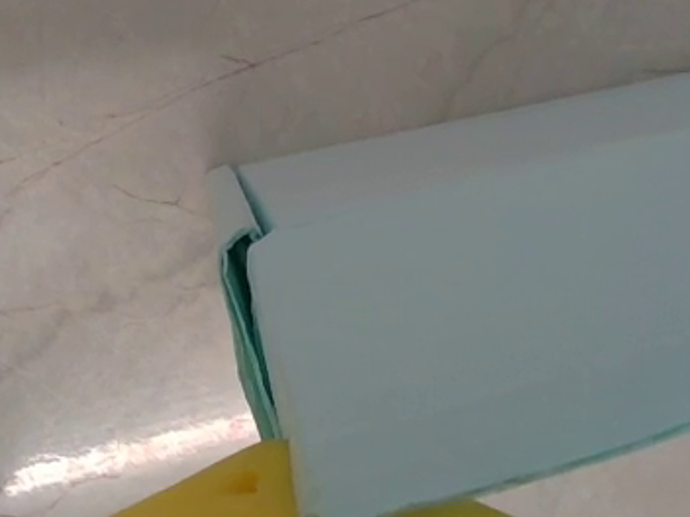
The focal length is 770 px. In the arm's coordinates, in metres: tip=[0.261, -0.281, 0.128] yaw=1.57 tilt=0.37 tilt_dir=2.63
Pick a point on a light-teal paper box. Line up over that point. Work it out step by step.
Light-teal paper box: pixel (518, 294)
Where the gripper would land: (222, 278)
Offset right in the image ≈ 0.024 m
Offset up in the image ≈ 0.024 m (measured parallel to the ground, though from here the point appears below the landing spot)
Image right, in the arm's axes = (cos(yaw), sin(yaw)) = (cos(1.57), sin(1.57)) = (0.001, 1.000)
Image up, in the arm's axes = (-sin(yaw), cos(yaw)) = (-1.000, 0.001)
Move = offset right * image right + offset up * image up = 0.024 * (0.001, 1.000) + 0.024 * (-1.000, 0.001) = (-0.024, 0.024) m
New position = tip + move = (0.261, -0.281) + (-0.024, 0.024) = (0.237, -0.257) m
Length of the move = sqrt((-0.024)^2 + 0.024^2) = 0.034 m
Lined up before moving (within 0.02 m)? 0.034 >= 0.02, so no
